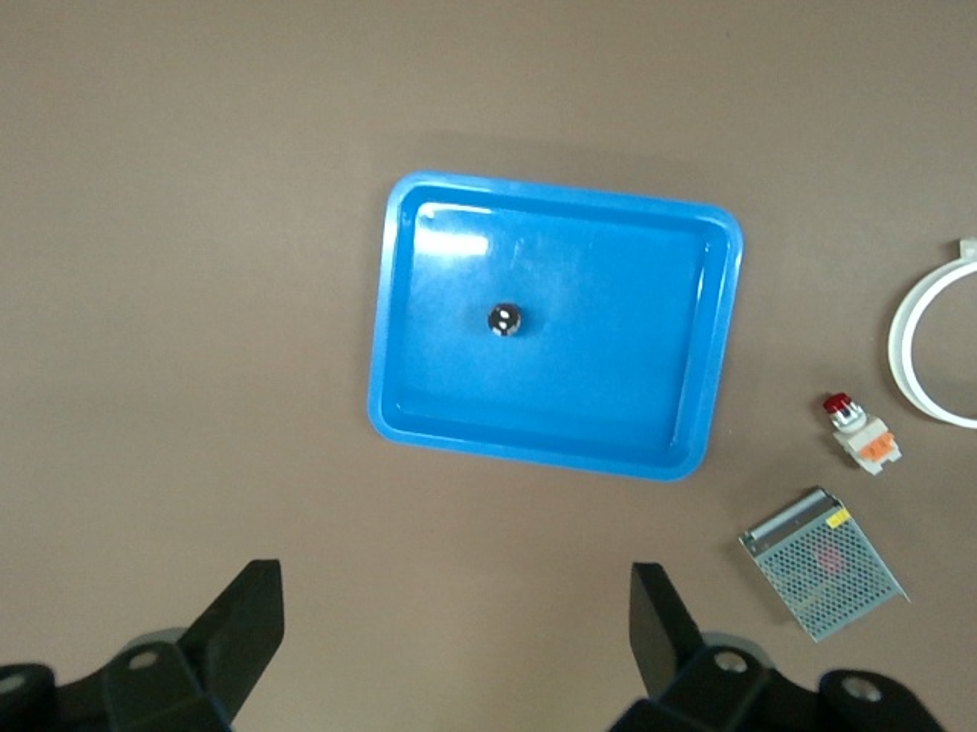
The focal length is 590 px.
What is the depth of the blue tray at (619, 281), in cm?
56.0
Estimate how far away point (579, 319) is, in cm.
58.7
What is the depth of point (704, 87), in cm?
54.8
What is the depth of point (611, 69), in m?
0.551
